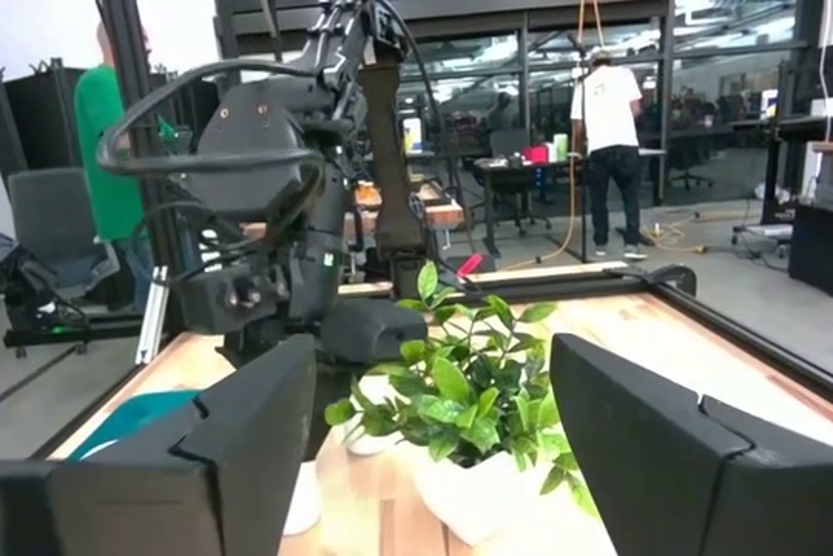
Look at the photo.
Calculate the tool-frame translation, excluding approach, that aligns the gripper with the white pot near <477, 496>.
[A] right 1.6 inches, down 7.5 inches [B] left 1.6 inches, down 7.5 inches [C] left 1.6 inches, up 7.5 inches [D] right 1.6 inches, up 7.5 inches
[A] right 1.6 inches, down 7.5 inches
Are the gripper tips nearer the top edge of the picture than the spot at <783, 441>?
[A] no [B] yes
[B] yes
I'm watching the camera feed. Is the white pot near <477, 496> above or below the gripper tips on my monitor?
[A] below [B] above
[A] below
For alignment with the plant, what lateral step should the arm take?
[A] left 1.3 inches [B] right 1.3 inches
[B] right 1.3 inches
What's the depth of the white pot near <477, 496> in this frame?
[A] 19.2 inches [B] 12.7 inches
[B] 12.7 inches
